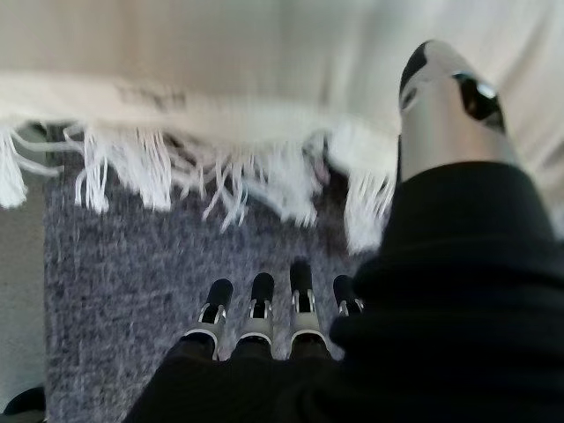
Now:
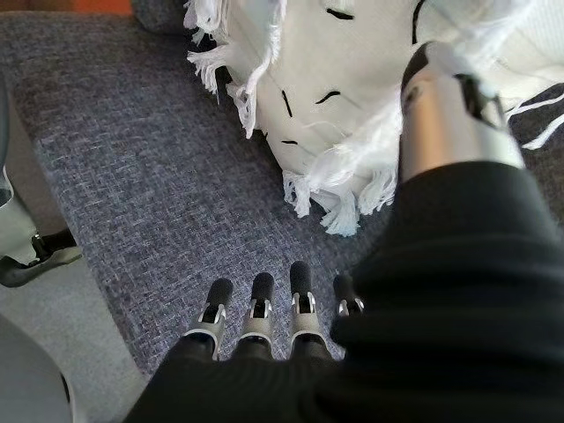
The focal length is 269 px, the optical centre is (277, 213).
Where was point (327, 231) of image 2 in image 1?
hidden
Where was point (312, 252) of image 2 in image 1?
hidden
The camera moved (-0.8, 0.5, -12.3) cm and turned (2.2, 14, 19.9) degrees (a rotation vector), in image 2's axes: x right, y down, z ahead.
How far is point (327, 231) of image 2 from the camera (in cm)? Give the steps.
Match in image 1: hidden, so can't triangulate
Depth by eye ≈ 32.0 cm
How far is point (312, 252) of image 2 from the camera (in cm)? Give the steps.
Match in image 1: hidden, so can't triangulate
Depth by eye ≈ 30.5 cm
